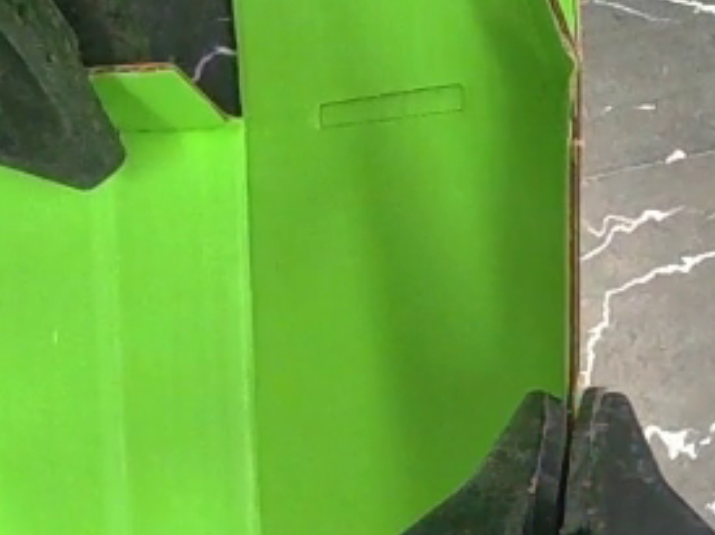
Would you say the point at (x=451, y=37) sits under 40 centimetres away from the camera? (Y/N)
Y

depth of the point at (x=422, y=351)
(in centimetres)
17.6 centimetres or so.

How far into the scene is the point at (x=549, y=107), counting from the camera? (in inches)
Roughly 6.1 inches.

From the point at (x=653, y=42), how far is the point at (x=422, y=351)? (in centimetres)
They're about 10.3 centimetres apart.

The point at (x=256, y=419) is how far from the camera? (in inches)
I'd say 8.4 inches.

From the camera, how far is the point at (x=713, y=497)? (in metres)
Approximately 0.246 metres.

